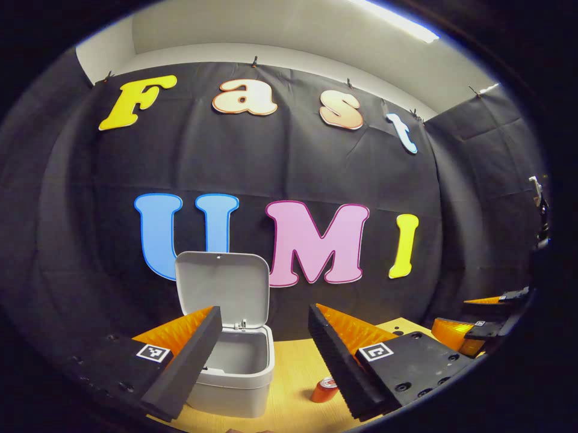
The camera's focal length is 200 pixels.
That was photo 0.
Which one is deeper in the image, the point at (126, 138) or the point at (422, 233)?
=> the point at (422, 233)
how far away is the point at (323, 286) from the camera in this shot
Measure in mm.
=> 611 mm
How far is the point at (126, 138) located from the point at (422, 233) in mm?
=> 1257 mm
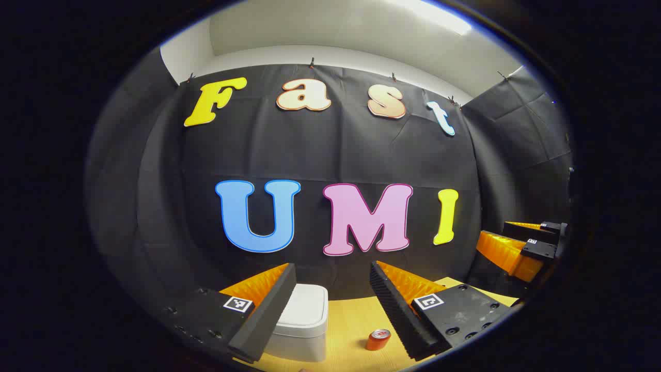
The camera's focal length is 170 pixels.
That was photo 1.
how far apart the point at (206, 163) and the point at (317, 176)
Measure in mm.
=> 477 mm
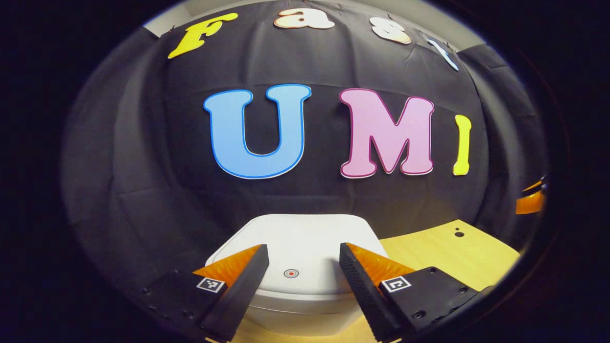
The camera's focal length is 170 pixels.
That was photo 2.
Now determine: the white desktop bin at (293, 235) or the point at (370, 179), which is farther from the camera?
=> the point at (370, 179)
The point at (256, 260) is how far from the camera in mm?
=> 104 mm
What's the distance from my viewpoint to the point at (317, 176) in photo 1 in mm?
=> 589 mm
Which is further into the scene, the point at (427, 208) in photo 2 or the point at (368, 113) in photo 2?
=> the point at (427, 208) in photo 2
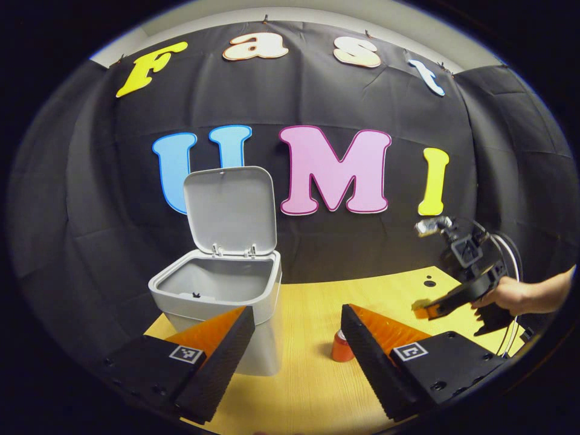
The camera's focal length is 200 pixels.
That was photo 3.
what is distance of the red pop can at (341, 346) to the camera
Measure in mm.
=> 309 mm
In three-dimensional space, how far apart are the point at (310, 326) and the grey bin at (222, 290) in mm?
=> 281 mm
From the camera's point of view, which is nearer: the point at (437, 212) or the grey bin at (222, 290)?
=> the grey bin at (222, 290)
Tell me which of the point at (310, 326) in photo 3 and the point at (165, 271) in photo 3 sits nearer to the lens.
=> the point at (165, 271) in photo 3
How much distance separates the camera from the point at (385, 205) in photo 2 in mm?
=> 519 mm
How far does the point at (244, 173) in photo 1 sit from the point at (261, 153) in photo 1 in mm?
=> 107 mm
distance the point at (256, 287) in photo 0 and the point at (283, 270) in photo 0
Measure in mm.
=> 247 mm
